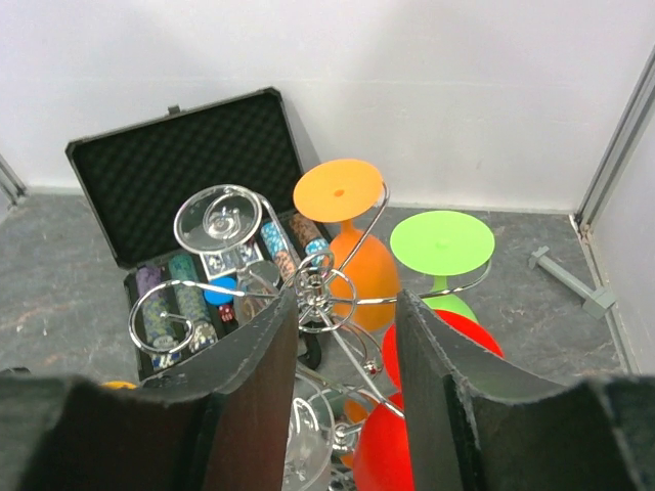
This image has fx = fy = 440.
**I need the actual distance from the spot at [105, 29] to the spot at [184, 382], not the on-screen one.
(A) 39.6 cm (B) 80.5 cm (C) 56.5 cm (D) 114.7 cm**
(B) 80.5 cm

**How far back from the lens is the spot at [555, 18]?
(A) 89.3 cm (B) 59.5 cm**
(B) 59.5 cm

**Is the spot at [178, 65] out past 54 cm from the camera?
(A) No (B) Yes**
(B) Yes

**How far into the scene is the spot at [184, 382], counting from the camera?
(A) 12.4 cm (B) 7.5 cm (C) 20.6 cm (D) 4.5 cm**
(B) 7.5 cm

**Along the viewing direction, how far away is the spot at [172, 100]?
(A) 79.3 cm (B) 157.5 cm**
(A) 79.3 cm

**From the camera's point of view, which is nearer: the spot at [643, 153] or the spot at [383, 174]?
(A) the spot at [643, 153] (B) the spot at [383, 174]**
(A) the spot at [643, 153]

**distance camera the spot at [105, 29]
(A) 104.6 cm (B) 71.4 cm**
(B) 71.4 cm

